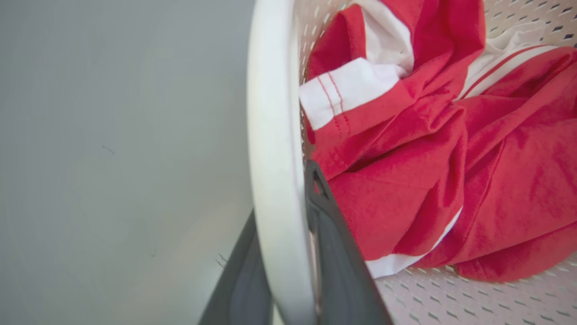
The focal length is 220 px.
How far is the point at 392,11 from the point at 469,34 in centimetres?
4.5

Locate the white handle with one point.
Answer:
(270, 158)

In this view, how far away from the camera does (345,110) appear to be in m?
0.10

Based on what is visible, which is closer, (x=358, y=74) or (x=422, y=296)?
(x=358, y=74)

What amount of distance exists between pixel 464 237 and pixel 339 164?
0.08 metres

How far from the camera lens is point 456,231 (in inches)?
4.87

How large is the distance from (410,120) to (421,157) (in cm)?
2.1

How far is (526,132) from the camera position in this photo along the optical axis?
0.12m

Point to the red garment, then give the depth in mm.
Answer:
(428, 193), 124 mm

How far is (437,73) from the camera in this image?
4.79 inches

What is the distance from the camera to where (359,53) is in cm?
11.7

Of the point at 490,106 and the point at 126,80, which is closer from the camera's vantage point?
the point at 490,106

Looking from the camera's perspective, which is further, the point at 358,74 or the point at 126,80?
the point at 126,80

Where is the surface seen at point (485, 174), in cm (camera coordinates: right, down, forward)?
(11.3, 1.1, 12.2)

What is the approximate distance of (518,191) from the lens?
0.12 m

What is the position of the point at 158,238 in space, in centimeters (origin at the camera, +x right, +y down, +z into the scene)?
(-11.4, 7.4, 19.4)

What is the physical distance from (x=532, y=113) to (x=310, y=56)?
134mm

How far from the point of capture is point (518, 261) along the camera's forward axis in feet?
0.40

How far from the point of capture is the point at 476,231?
0.395 ft
